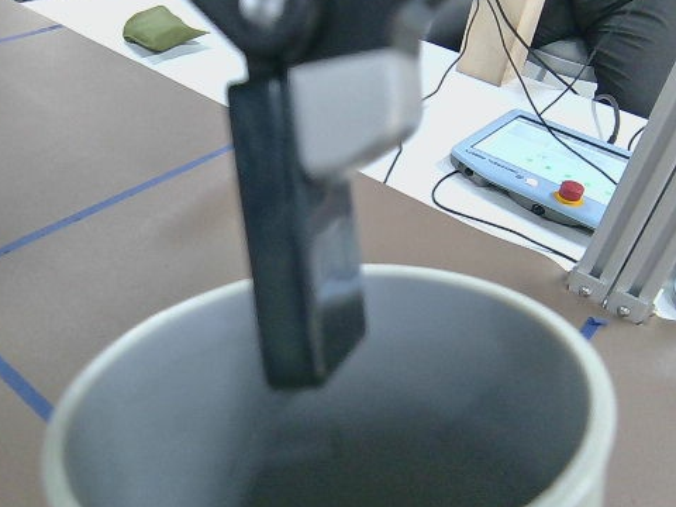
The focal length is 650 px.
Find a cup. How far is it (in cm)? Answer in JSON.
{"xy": [442, 464], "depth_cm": 13.8}
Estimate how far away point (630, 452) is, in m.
0.435
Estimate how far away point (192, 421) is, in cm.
13.5
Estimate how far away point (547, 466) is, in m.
0.115
